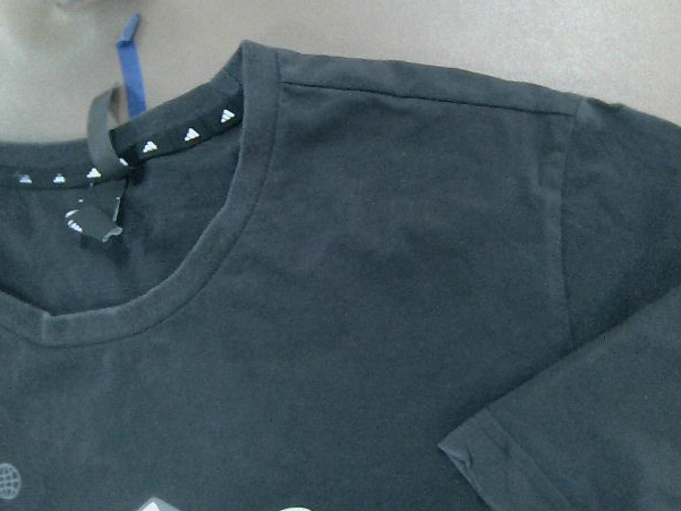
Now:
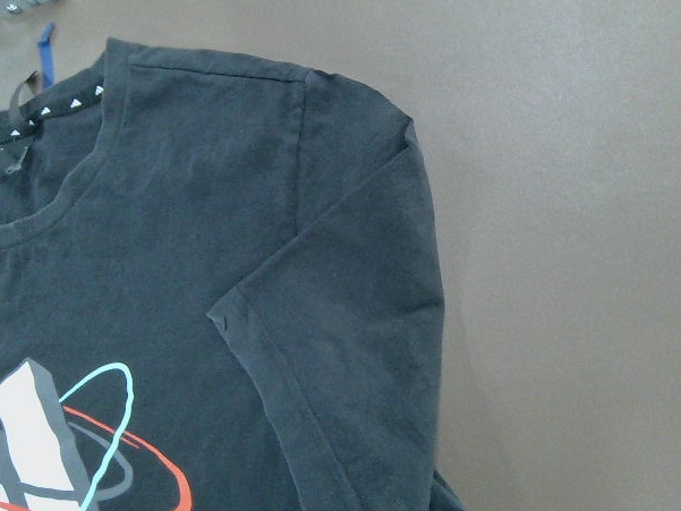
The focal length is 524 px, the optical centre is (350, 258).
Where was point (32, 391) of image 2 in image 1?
out of view
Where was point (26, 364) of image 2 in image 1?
[153, 507]
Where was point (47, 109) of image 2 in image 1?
[151, 144]
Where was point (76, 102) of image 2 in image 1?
[192, 133]
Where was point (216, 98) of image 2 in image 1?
[420, 131]
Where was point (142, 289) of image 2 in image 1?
[327, 406]
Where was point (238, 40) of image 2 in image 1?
[441, 45]
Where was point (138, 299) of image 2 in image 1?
[323, 420]
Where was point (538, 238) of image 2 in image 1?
out of view
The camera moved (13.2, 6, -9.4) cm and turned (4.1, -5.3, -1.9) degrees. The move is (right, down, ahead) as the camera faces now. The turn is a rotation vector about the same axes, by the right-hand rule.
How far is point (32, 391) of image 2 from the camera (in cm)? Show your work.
Match in image 1: out of view, so can't triangulate
Depth: about 32.4 cm
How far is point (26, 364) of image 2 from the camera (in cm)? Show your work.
Match in image 1: (153, 507)
Lens distortion: small
With the camera's turn undone = (153, 507) rotated by (-4.1, 5.3, 1.9) degrees = (192, 540)
Shift in y = 540 - 364 = 176 px
Pixels from centre = 540 - 258 = 282 px
Depth = (focal length * move down - pixels from centre * move ahead) / shift = (524 * 6 - 282 * (-9.4)) / 176 = (3144 - (-2650.8)) / 176 = 5794.8 / 176 = 32.9 cm
